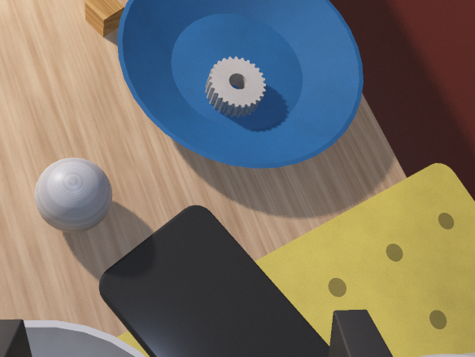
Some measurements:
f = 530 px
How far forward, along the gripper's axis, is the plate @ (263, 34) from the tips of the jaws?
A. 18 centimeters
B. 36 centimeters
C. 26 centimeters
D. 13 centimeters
C. 26 centimeters
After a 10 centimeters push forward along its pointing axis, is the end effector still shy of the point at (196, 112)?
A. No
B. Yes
B. Yes
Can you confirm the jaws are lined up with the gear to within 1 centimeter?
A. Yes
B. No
B. No
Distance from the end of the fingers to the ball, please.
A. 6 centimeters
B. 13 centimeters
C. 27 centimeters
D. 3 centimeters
B. 13 centimeters
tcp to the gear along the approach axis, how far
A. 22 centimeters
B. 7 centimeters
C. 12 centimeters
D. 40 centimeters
A. 22 centimeters
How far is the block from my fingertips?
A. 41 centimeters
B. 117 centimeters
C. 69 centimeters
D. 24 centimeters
D. 24 centimeters
